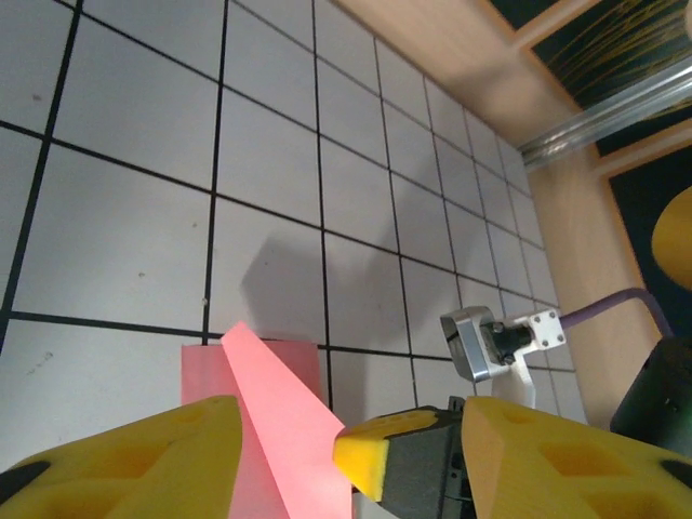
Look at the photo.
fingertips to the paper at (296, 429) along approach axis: 11.8 centimeters
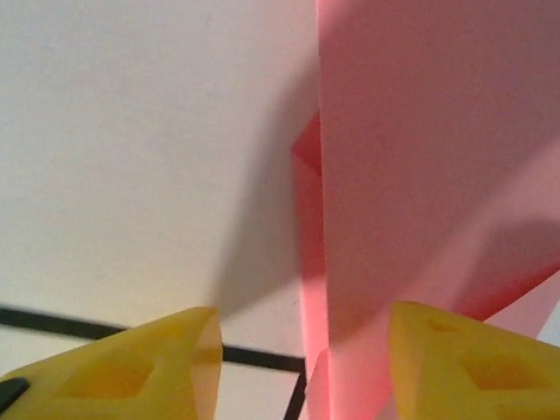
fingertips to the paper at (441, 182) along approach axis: 3.5 centimeters
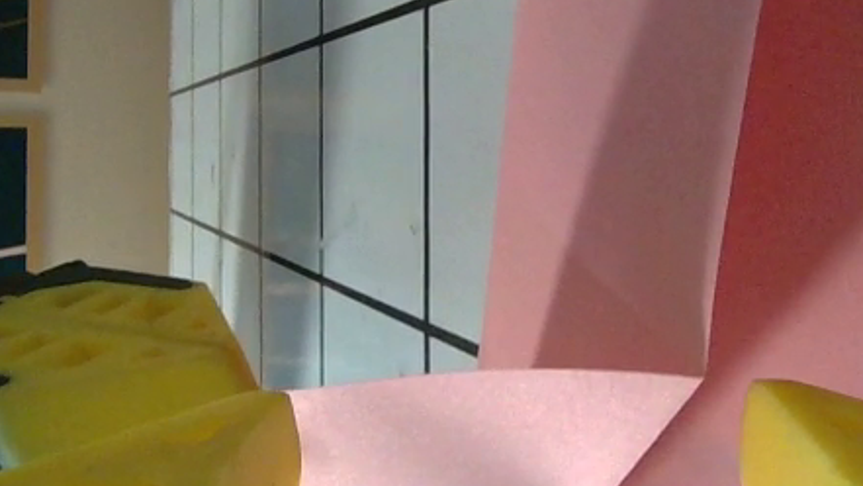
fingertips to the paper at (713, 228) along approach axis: 4.5 centimeters
